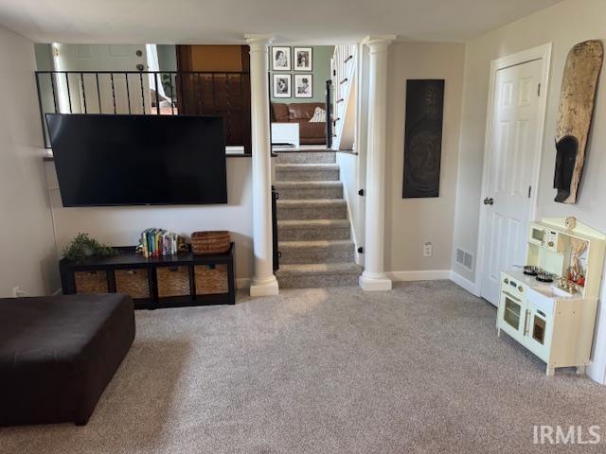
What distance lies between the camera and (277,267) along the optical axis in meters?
4.32

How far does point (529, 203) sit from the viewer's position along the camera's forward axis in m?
3.25

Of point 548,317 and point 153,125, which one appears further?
point 153,125

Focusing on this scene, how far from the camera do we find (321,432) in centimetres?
216

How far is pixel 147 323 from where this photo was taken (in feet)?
11.5

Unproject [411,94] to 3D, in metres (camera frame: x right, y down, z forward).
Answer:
(1.04, -1.28, 4.14)

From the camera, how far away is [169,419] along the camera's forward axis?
228 cm

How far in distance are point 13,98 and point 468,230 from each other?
414 centimetres

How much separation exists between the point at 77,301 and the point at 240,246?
174cm

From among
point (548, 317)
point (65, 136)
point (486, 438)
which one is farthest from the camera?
point (65, 136)

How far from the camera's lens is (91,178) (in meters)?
3.85

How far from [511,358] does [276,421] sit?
167cm

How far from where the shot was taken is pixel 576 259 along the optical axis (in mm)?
2686

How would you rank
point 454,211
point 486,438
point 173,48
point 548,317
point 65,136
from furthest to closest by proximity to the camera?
point 173,48 → point 454,211 → point 65,136 → point 548,317 → point 486,438

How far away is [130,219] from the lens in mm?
4094

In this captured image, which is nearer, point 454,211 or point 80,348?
point 80,348

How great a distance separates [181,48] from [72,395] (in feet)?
15.4

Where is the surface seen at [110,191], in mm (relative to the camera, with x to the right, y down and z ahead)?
(-1750, -322, 3910)

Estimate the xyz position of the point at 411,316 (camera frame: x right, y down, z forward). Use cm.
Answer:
(91, 75, 360)

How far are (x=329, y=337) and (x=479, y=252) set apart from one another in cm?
174

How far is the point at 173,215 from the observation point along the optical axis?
13.6 feet

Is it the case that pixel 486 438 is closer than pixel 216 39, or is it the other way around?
pixel 486 438

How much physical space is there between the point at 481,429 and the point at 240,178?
114 inches
